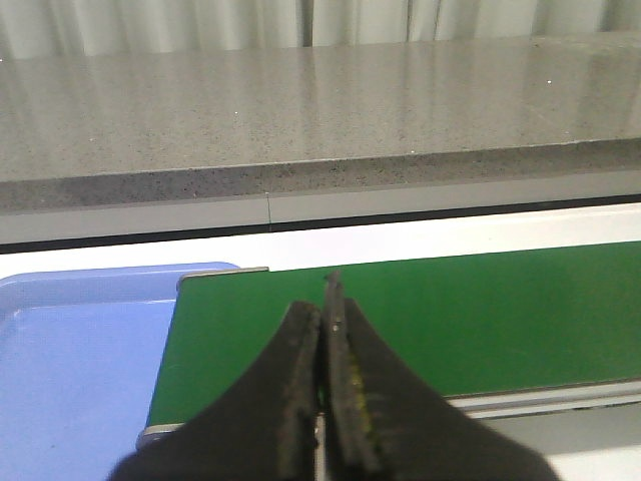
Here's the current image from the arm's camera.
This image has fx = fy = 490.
(1) From the camera, how far is the spot at pixel 548,368?
Solution: 33.4 cm
(2) Who's closer to the camera, the spot at pixel 473,218 or the spot at pixel 352,40?
Solution: the spot at pixel 473,218
(3) Is the spot at pixel 33,68 nearer to the camera than the spot at pixel 601,298, or the other way round?
Solution: the spot at pixel 601,298
(4) Estimate the camera's range to the spot at pixel 12,51.
Solution: 102.8 cm
(5) Q: distance between the spot at pixel 12,51 and the spot at pixel 321,21?
Solution: 64.4 cm
(6) Could you work out the distance between the spot at pixel 473,218 and the spot at pixel 601,298?
Solution: 24.0 cm
(7) How far would I have to move to get from the spot at pixel 352,40 to the spot at pixel 33,68 in a straight line?
Solution: 64.3 cm
